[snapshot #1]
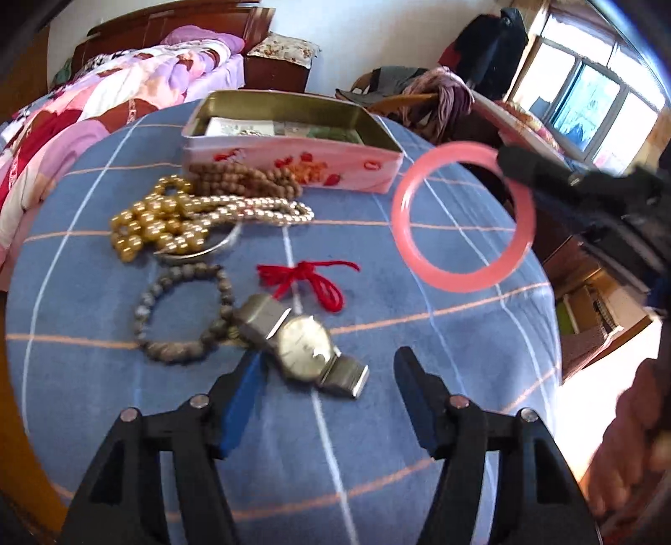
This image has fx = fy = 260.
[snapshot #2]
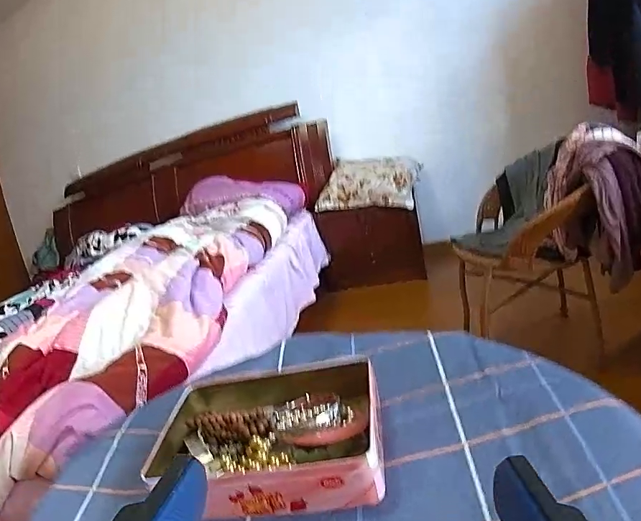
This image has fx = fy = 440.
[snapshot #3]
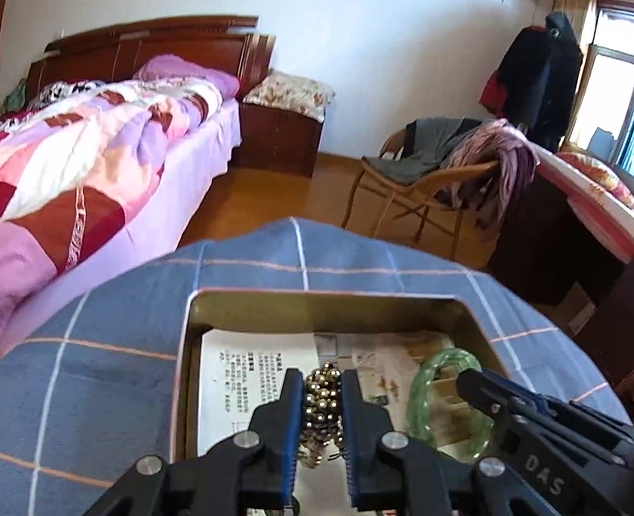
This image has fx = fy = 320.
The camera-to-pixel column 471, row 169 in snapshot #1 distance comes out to 126.8 cm.
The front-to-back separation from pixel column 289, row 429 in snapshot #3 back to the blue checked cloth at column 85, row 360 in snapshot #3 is 8.0 cm.
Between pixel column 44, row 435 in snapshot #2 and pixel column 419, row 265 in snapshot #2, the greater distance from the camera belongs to pixel column 419, row 265 in snapshot #2.
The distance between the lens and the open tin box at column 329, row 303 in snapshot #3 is 20.8 cm.
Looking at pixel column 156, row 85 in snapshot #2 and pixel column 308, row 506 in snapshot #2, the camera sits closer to pixel column 308, row 506 in snapshot #2.
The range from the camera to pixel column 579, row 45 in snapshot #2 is 206.6 cm.
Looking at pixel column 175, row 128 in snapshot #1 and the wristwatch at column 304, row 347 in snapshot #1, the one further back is pixel column 175, row 128 in snapshot #1.
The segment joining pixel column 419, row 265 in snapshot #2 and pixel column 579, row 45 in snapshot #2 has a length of 168.5 cm.
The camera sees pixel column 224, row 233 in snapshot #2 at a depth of 150.8 cm.
